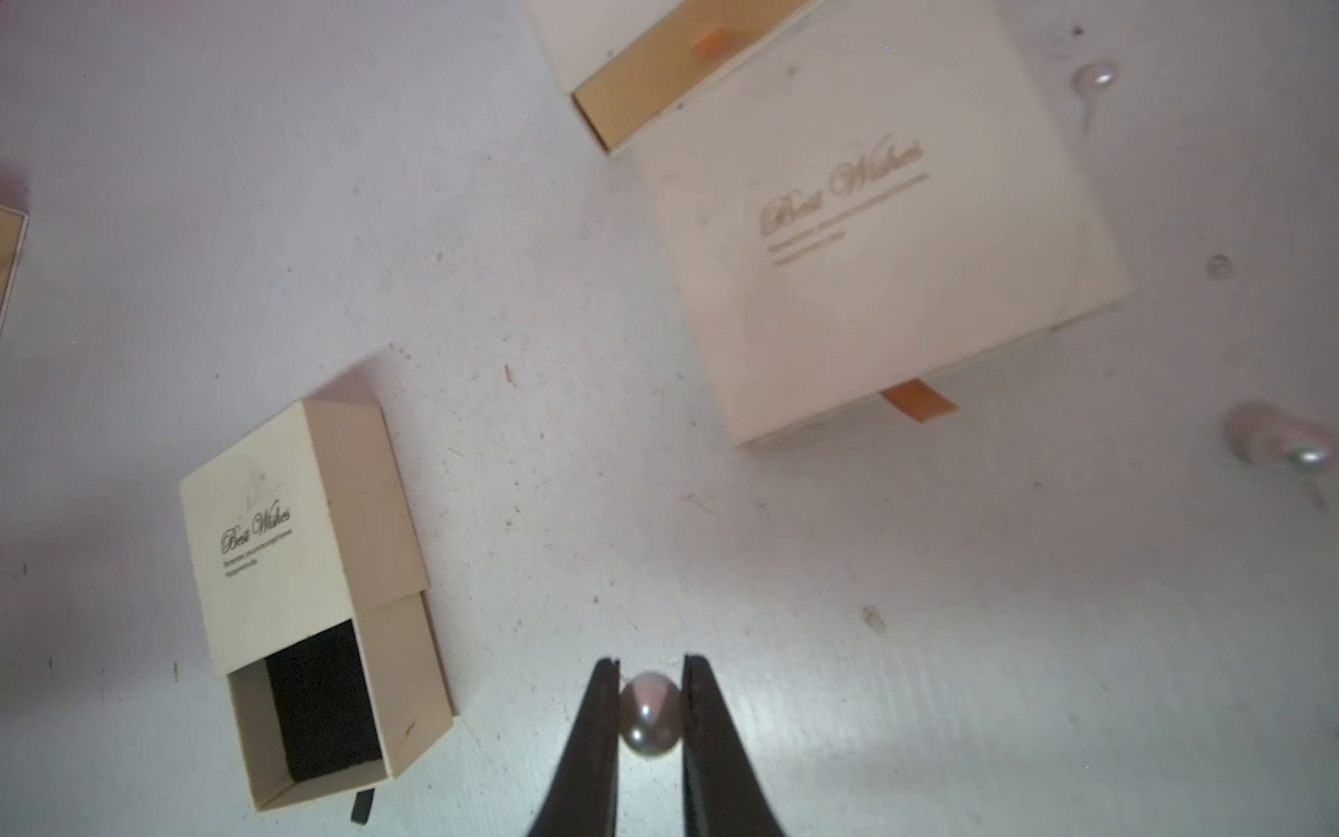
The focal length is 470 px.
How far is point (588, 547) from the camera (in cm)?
17.7
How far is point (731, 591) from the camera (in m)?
0.16
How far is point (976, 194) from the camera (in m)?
0.12
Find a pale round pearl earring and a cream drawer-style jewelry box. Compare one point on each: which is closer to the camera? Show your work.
Pale round pearl earring: at (650, 713), depth ≈ 9.4 cm
Cream drawer-style jewelry box: at (312, 594), depth ≈ 17.3 cm
Depths: 9.4 < 17.3
Answer: pale round pearl earring
